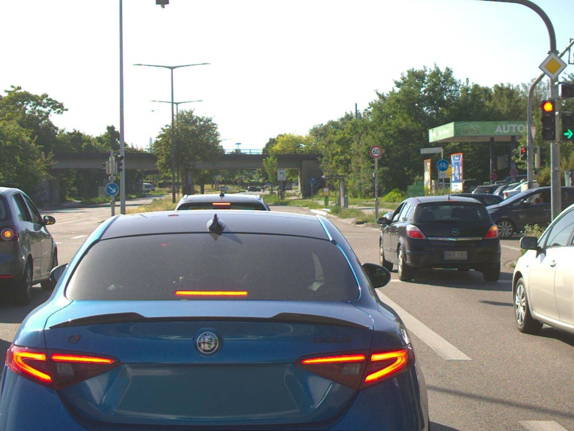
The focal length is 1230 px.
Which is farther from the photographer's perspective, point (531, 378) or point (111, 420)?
point (531, 378)

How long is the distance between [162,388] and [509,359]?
7.57m

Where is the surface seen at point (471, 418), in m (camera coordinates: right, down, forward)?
(1.26, 1.37, 8.42)

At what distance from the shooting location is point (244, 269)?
15.5ft

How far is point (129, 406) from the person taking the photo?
181 inches

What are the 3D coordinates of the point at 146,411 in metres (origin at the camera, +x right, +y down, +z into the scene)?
(-0.52, 0.72, 4.57)

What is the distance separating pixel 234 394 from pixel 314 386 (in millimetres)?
305

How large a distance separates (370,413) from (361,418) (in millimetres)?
39

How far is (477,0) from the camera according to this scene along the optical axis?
24777 millimetres

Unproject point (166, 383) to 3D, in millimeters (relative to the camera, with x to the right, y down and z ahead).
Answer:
(-451, 625, 4600)

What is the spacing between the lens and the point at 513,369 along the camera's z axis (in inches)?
423

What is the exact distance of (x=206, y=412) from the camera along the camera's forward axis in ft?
15.3

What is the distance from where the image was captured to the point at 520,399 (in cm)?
921

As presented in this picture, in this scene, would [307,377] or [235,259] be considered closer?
[307,377]

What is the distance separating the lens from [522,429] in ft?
26.5

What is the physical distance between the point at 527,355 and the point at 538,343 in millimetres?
980

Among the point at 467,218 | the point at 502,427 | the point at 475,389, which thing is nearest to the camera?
the point at 502,427

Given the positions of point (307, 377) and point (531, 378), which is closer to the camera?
point (307, 377)

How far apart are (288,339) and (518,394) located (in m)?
5.31

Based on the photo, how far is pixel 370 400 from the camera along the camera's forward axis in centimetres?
463

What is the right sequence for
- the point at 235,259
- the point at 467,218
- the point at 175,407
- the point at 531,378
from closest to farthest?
the point at 175,407 < the point at 235,259 < the point at 531,378 < the point at 467,218

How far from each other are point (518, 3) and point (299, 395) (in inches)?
835

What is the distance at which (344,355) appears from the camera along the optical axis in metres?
4.56
